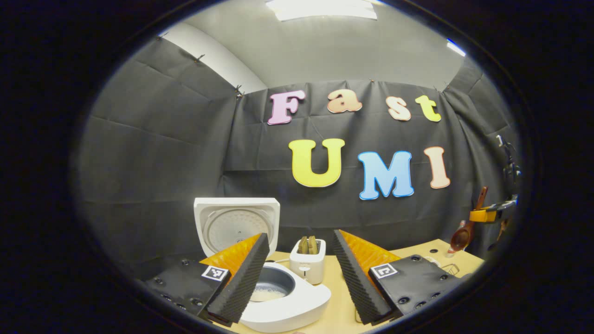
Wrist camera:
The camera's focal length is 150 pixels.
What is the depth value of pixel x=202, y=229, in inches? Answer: Its depth is about 13.5 in.
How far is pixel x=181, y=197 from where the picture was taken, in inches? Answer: 28.1 in, roughly.
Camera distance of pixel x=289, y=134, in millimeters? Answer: 1042 mm.
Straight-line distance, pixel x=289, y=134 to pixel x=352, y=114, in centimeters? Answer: I'd say 48.0 cm.
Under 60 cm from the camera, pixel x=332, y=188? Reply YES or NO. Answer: NO
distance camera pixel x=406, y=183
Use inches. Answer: It's roughly 29.2 in from the lens.
